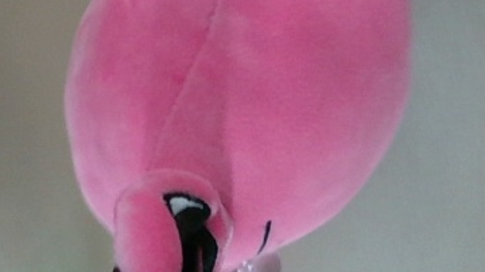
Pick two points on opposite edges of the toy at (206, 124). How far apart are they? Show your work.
Physical size ≈ 11.5 cm
Endpoints: (83, 18), (322, 224)
Size in pixels = √((322 - 83)² + (224 - 18)²) = 316 px
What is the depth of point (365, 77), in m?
0.18
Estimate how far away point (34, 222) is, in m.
0.66
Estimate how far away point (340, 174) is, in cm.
18.4
